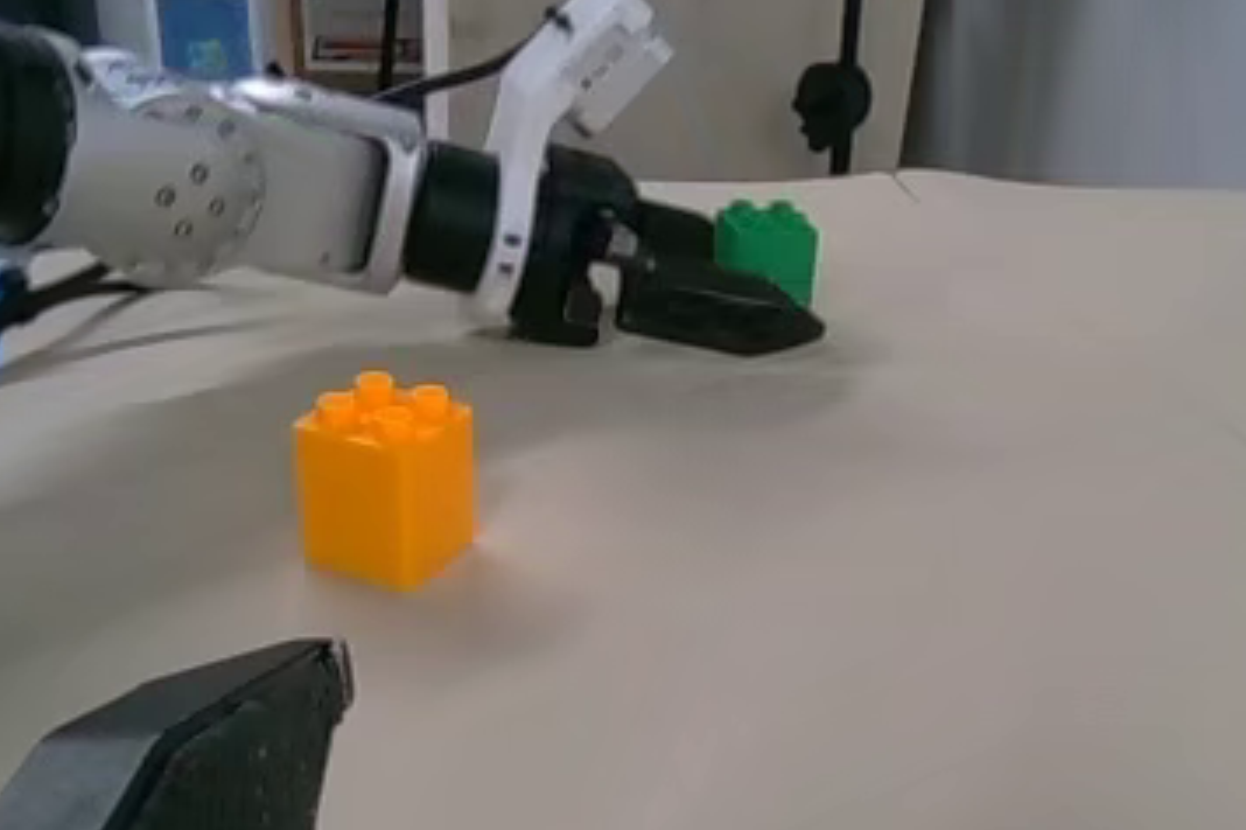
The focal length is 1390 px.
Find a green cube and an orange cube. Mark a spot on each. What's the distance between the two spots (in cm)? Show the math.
Green cube: at (771, 253), depth ≈ 52.3 cm
Orange cube: at (386, 474), depth ≈ 32.7 cm
Difference across the image ≈ 13.3 cm
Depth difference = 52.3 − 32.7 = 19.6 cm
Total distance = √(difference across the image² + depth difference²) = √(13.3² + 19.6²) = 23.7 cm
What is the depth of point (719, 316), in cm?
48.9
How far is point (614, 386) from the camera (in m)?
0.460
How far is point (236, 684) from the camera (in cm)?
8.6
